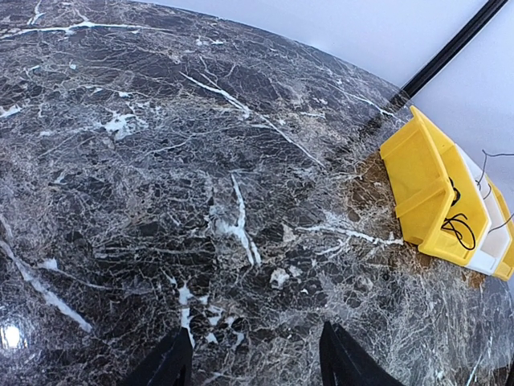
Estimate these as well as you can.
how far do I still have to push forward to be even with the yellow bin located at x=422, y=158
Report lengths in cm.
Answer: About 20.3 centimeters.
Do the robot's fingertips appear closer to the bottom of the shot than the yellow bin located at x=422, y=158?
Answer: Yes.
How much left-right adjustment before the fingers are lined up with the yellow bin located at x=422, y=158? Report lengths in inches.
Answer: 7.6 inches right.
